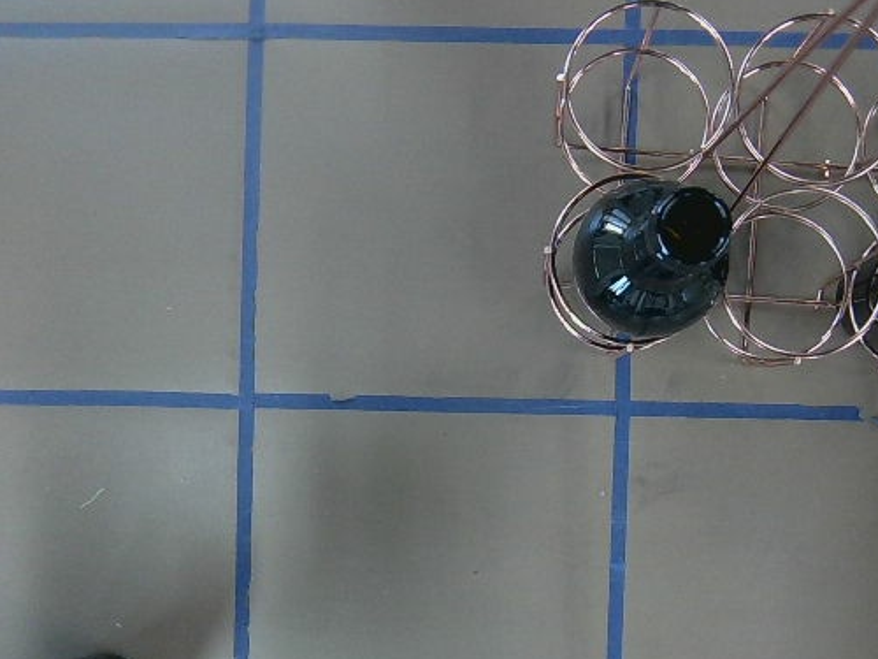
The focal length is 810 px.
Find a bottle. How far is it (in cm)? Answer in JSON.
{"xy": [655, 239], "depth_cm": 27.3}
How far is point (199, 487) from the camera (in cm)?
53.1
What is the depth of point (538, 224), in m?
0.526
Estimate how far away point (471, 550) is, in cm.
53.1
